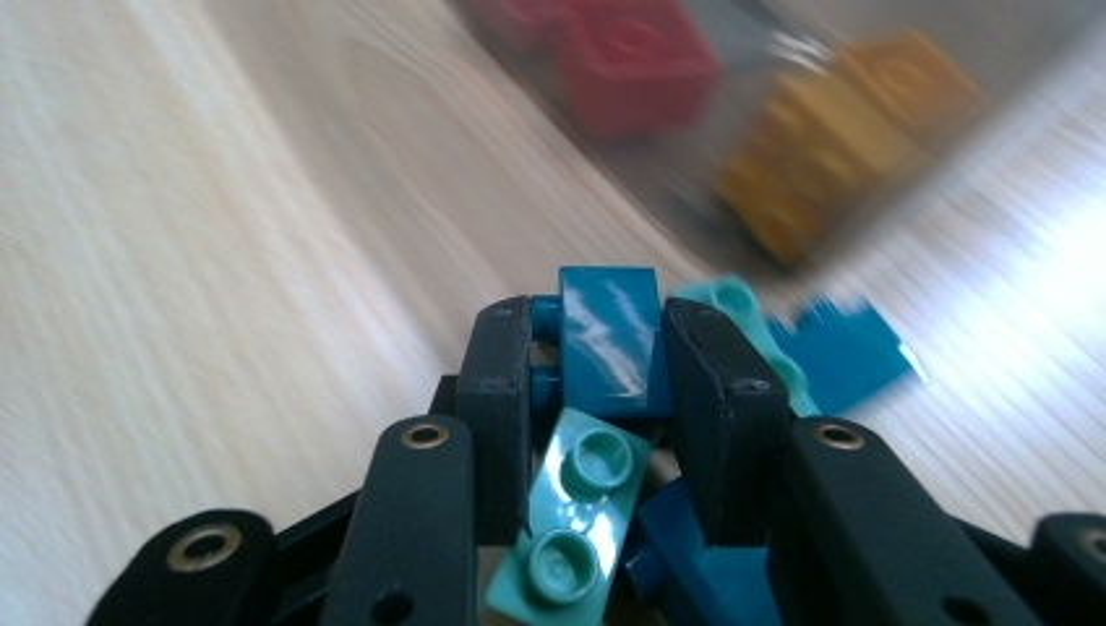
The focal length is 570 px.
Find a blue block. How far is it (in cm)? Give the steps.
Pixel: (843, 345)
Edges: (815, 301), (869, 394)
Apparent size = √((869 − 815)² + (394 − 301)²) = 108 px
Actual size ≈ 2.4 cm
Depth = focal length × actual size / apparent size = 570 × 2.4 / 108 = 12.7 cm
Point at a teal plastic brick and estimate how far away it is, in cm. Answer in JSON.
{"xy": [554, 575], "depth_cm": 7.0}
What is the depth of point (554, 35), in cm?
14.8
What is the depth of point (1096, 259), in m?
0.170
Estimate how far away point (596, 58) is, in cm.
13.4
